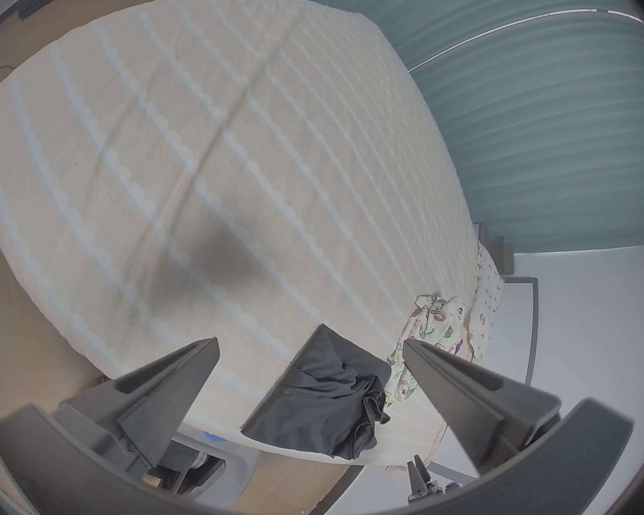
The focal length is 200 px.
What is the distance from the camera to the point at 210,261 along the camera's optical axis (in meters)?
0.225

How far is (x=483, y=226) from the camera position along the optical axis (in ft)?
4.772

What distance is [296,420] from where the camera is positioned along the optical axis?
0.263 m

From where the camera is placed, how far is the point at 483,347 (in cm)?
106.5

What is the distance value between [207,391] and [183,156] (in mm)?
304

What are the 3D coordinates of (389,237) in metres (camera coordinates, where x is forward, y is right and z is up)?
(0.469, 0.161, 0.047)

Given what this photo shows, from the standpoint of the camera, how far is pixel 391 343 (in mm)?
480

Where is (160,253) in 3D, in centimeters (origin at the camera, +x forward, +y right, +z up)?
(18.6, -18.2, 0.2)

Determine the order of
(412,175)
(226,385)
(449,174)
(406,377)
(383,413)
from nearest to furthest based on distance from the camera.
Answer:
(226,385) → (383,413) → (406,377) → (412,175) → (449,174)

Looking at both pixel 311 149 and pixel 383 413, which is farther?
pixel 383 413

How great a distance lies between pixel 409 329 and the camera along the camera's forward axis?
51.4 cm

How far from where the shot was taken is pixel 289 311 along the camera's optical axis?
29.6cm

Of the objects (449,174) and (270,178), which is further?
(449,174)

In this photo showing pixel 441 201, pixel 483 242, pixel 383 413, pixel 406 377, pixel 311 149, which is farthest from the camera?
pixel 483 242

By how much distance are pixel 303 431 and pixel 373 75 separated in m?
0.925

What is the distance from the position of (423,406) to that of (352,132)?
975 mm

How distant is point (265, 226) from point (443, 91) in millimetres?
1450

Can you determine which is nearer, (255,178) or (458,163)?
(255,178)

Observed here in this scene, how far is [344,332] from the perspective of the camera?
0.370 m

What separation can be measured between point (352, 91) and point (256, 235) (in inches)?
17.79

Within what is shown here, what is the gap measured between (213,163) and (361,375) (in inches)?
18.09

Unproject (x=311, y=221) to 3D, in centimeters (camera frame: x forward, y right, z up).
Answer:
(32.4, -1.8, 5.8)

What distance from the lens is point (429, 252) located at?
0.631m
